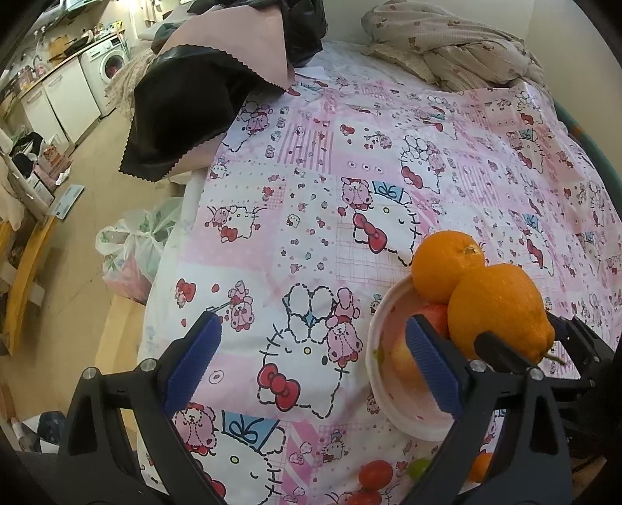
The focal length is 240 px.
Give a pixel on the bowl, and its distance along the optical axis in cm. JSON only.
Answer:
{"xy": [389, 392], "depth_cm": 19.5}

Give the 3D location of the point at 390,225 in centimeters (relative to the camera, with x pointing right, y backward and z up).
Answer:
(10.3, -30.5, 3.0)

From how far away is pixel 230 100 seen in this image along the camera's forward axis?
0.30m

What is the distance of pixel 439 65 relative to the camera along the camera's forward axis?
0.59 meters

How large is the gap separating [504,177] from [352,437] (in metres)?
0.55

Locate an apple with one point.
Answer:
[404, 352]

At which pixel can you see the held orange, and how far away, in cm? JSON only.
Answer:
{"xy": [502, 307], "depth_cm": 11.9}

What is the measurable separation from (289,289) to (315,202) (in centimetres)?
11.9

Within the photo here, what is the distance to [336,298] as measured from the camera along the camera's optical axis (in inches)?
9.84

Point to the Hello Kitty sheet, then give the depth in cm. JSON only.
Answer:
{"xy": [350, 175], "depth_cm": 34.7}

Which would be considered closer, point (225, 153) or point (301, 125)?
point (225, 153)

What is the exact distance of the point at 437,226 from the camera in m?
0.31

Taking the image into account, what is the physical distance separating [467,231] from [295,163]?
284mm

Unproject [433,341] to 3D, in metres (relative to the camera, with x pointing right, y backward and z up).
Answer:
(0.052, -0.088, -0.040)

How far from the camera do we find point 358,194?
327 millimetres

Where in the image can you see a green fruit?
[418, 466]

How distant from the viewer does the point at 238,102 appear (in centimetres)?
33.5

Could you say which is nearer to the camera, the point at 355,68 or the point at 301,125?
the point at 301,125

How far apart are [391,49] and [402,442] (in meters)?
1.18

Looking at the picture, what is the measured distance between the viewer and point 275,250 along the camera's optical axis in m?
0.27

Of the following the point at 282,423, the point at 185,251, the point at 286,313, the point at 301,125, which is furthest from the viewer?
the point at 301,125

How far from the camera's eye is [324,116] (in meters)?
0.40

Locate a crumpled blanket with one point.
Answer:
[459, 51]
